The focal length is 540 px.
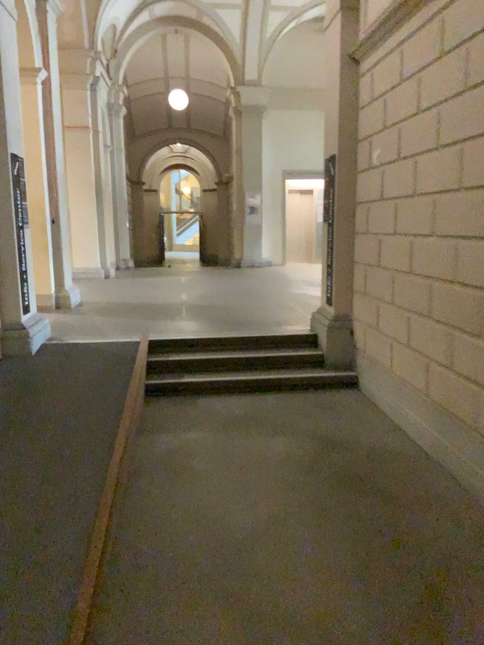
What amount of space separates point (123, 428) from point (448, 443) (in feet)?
7.02

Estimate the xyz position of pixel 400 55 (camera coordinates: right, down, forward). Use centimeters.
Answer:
(117, -191, 396)

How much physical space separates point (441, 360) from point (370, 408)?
1309 millimetres

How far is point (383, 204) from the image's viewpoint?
14.5 ft

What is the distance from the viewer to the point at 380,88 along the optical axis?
14.4 feet

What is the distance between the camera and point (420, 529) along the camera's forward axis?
9.20ft

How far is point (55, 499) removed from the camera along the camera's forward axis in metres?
2.83

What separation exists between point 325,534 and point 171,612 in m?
0.90

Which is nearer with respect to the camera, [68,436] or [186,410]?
[68,436]

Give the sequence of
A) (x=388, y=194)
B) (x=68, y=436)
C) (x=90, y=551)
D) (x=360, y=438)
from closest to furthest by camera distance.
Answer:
(x=90, y=551), (x=68, y=436), (x=360, y=438), (x=388, y=194)

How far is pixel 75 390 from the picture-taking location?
167 inches

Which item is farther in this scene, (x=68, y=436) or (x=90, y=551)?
(x=68, y=436)

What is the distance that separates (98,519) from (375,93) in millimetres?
3883

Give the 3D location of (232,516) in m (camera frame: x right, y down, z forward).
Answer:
(-0.05, 1.10, 2.93)

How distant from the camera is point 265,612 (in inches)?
87.6

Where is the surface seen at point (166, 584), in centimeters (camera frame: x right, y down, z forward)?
(-33, 120, 239)

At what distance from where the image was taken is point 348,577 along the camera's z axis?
2.43 m

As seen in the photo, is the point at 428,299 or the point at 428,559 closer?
the point at 428,559

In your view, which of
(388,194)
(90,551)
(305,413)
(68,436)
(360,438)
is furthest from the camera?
(305,413)

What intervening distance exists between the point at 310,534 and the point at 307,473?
677mm

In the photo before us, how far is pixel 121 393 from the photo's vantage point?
422 centimetres

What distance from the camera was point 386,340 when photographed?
177 inches

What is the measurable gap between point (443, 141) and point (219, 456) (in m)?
2.51
